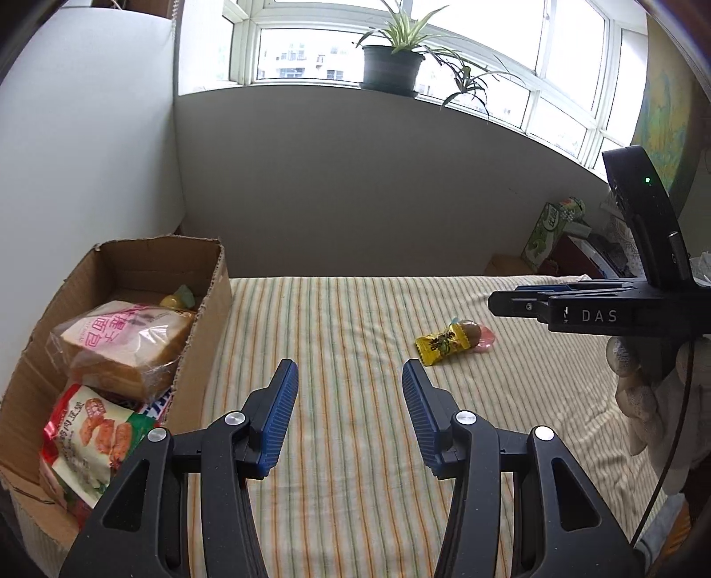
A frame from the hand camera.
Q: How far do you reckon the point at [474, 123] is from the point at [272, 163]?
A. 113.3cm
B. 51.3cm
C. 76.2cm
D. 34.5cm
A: B
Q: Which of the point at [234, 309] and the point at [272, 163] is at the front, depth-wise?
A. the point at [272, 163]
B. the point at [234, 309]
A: B
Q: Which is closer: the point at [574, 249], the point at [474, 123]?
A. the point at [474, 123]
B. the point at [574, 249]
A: A
